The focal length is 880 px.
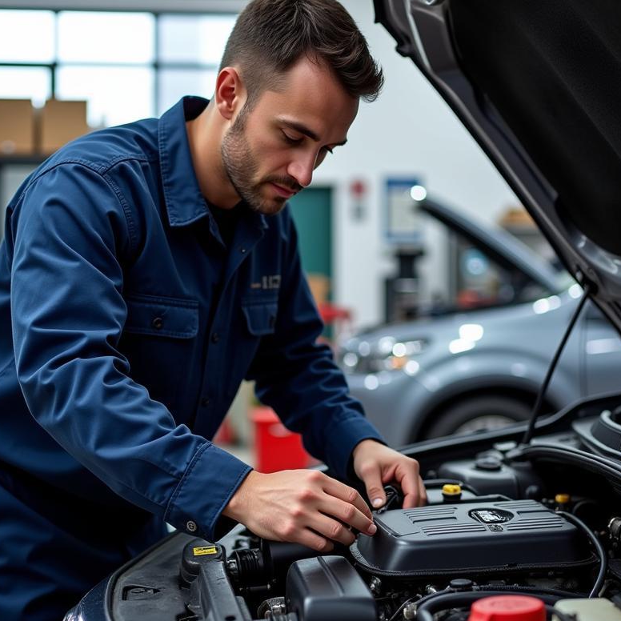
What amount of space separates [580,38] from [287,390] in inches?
35.7

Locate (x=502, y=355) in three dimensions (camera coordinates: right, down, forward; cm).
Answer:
(91, 21, 412)

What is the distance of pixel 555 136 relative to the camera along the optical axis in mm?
1607

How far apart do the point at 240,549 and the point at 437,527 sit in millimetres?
323

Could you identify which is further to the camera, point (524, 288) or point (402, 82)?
point (402, 82)

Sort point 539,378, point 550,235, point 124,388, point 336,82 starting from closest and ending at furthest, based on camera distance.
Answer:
point 124,388 < point 336,82 < point 550,235 < point 539,378

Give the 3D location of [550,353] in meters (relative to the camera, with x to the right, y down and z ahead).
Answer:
(1.13, 0.20, 4.11)

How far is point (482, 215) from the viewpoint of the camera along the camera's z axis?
9.96m

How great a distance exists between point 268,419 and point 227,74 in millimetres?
3392

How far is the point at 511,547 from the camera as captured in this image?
1.25 metres

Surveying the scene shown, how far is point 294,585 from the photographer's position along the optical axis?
1155 millimetres

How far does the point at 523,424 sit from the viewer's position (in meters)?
2.02

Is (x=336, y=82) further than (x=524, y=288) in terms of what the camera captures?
No

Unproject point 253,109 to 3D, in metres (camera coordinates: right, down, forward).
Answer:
(-0.10, -0.34, 1.47)

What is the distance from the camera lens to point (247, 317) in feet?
5.56

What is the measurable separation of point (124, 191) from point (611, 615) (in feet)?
3.20

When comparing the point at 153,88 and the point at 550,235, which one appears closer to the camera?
the point at 550,235

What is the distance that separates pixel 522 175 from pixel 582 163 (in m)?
0.15

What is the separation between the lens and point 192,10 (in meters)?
9.71

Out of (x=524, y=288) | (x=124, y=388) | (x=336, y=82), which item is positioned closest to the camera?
(x=124, y=388)

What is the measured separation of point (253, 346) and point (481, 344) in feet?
8.46

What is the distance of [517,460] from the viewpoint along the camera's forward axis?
175 cm

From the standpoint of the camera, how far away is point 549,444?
5.35ft
